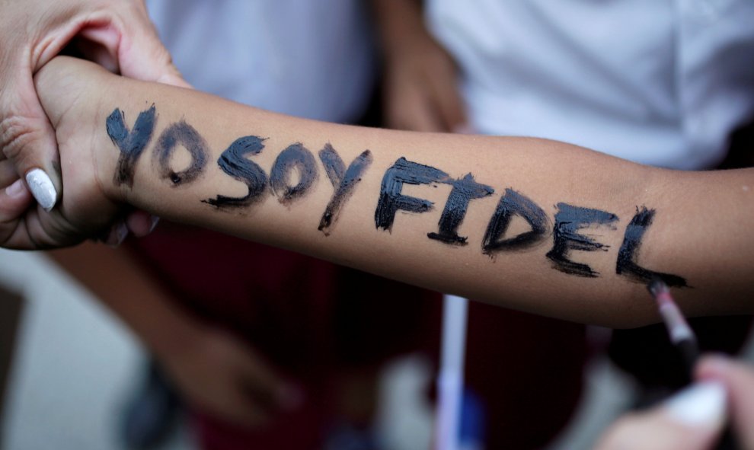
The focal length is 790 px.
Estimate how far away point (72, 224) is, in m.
0.333
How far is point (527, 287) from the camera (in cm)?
31.2
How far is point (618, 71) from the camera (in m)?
0.382
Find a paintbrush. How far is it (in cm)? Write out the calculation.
Position in the image: (675, 325)
Endpoints: (654, 279), (692, 378)
Size in the image = sqrt((692 - 654)**2 + (378 - 279)**2) = 106 px
True size ~ 3.6 cm
Depth = focal length * true size / size in the image = 790 * 3.6 / 106 = 26.8 cm
